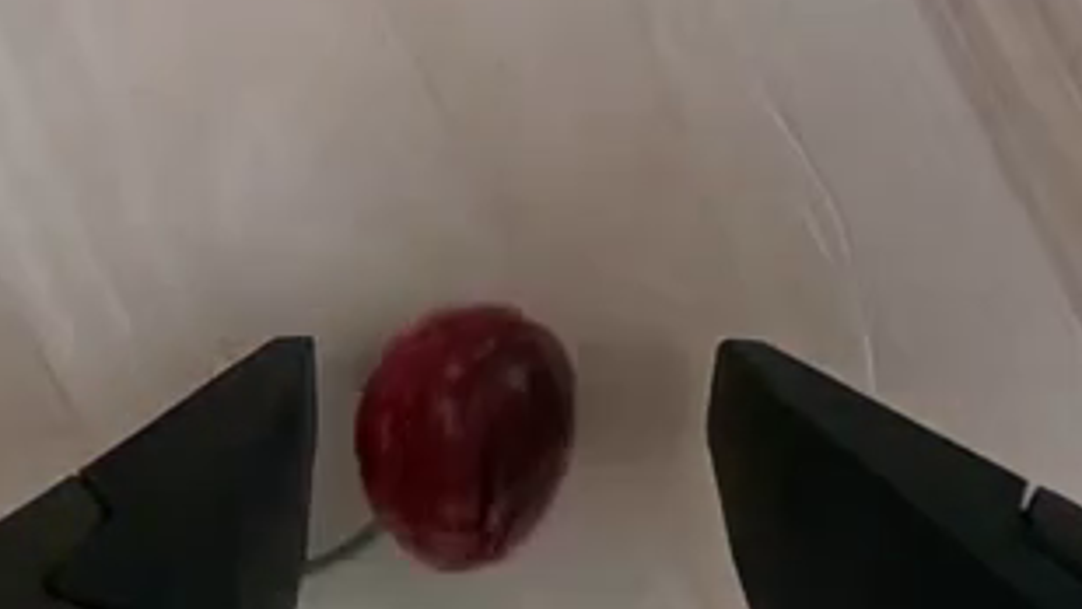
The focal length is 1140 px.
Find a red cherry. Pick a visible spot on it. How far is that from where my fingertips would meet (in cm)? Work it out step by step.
Where the fingertips would meet: at (525, 392), depth: about 11.0 cm
Red cherry: at (463, 439), depth: about 9.5 cm
Ahead = object depth - fingertip depth = 9.5 - 11.0 = -1.5 cm
Right of the fingertips: about -0.6 cm
Down from the fingertips: about 0.1 cm
Distance = sqrt(ahead^2 + right^2 + down^2) = sqrt((-1.5)^2 + (-0.6)^2 + 0.1^2) = 1.6 cm
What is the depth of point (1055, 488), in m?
0.11
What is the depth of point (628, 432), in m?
0.11
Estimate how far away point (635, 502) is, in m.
0.11
